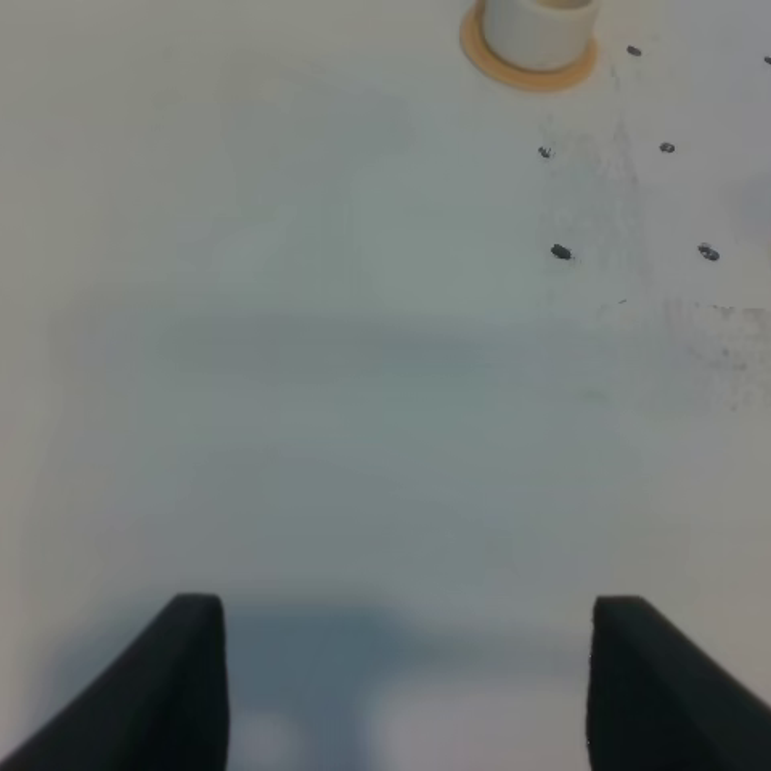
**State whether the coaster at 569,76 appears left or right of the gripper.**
Looks like right.

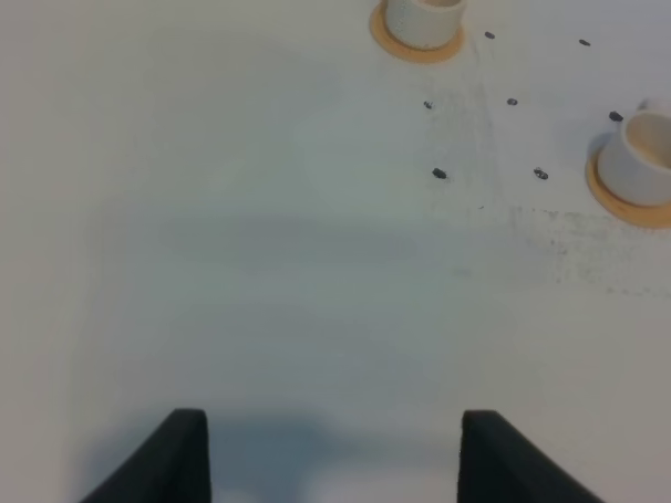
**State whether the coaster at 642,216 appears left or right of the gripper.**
Looks like right.

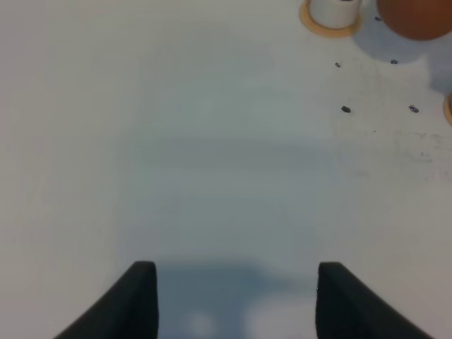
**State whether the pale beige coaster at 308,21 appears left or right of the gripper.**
Looks like right.

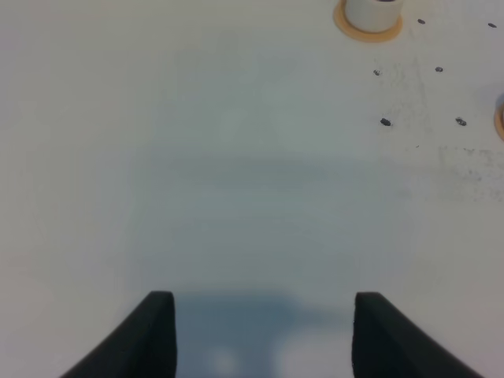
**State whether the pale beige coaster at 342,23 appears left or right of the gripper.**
Looks like right.

